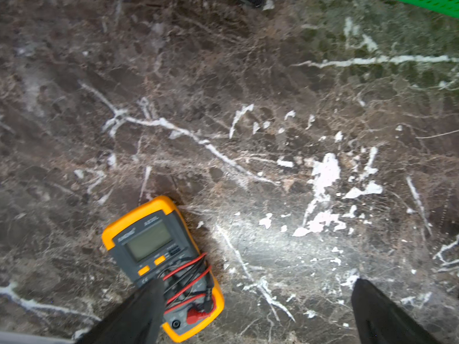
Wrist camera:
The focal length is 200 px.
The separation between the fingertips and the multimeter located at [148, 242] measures 15.8 centimeters.
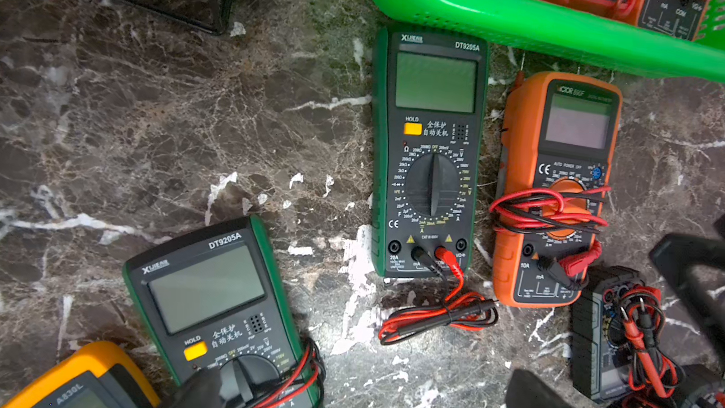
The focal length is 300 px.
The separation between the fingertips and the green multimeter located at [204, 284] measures 14.4 centimeters.
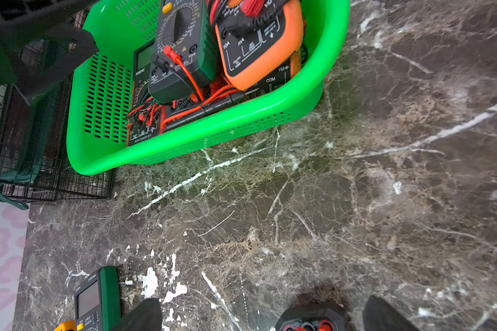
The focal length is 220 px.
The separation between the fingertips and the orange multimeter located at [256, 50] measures 17.3 centimeters.
